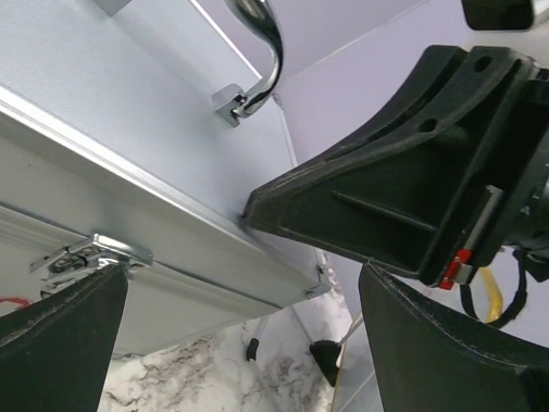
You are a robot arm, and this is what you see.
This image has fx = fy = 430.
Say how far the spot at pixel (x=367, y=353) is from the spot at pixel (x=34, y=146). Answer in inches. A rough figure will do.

18 inches

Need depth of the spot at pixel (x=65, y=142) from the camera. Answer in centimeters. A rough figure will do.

12 centimeters

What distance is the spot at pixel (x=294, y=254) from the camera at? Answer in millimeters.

222 millimeters

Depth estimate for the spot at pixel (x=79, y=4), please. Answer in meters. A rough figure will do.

0.15 meters

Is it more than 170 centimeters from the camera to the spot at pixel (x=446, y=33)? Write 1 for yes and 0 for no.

0

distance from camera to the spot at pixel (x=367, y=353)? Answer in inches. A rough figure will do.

19 inches

